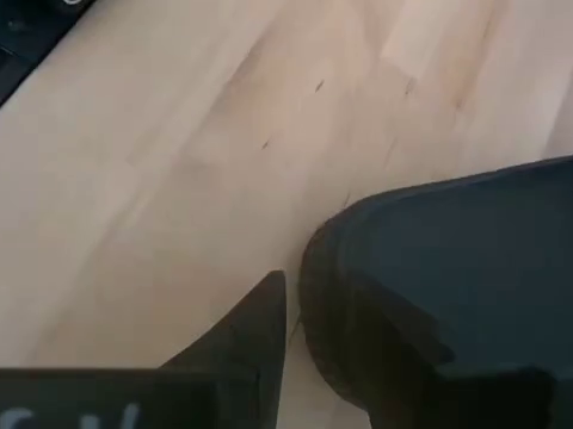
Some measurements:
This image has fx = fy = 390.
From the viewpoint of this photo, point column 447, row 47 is eighteen centimetres away.
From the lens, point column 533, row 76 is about nineteen centimetres away.
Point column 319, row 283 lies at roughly thirteen centimetres from the camera.
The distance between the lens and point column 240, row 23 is fifteen centimetres.
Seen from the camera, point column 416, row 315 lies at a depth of eight centimetres.
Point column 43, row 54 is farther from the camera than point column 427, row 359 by seven centimetres.
